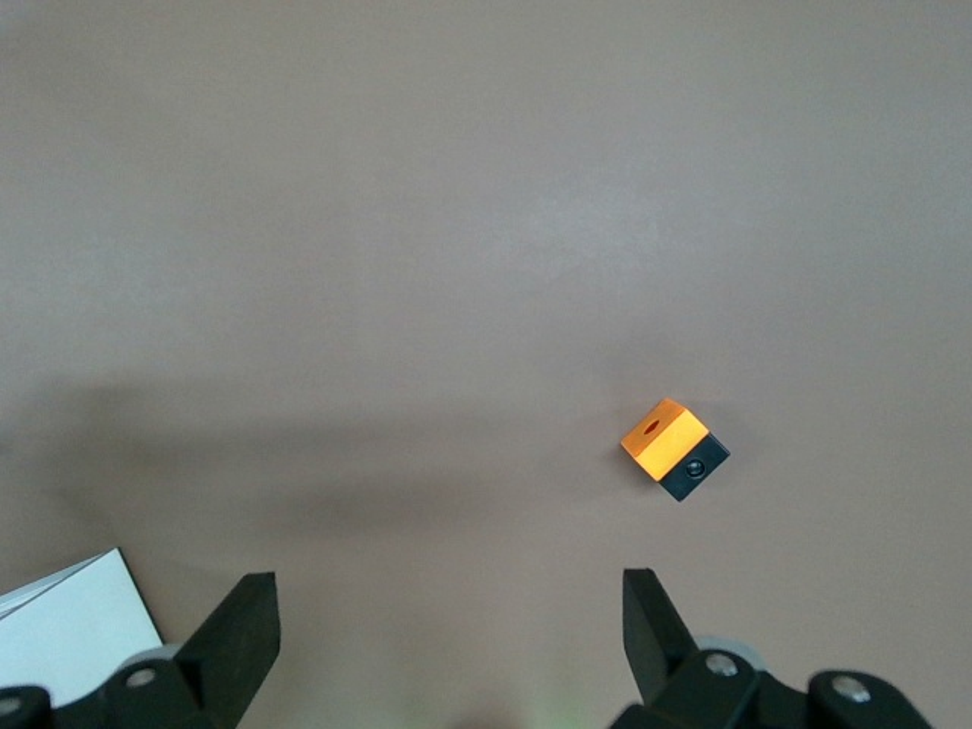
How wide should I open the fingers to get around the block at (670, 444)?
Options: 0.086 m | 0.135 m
0.086 m

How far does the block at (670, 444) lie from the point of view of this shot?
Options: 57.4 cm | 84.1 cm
57.4 cm

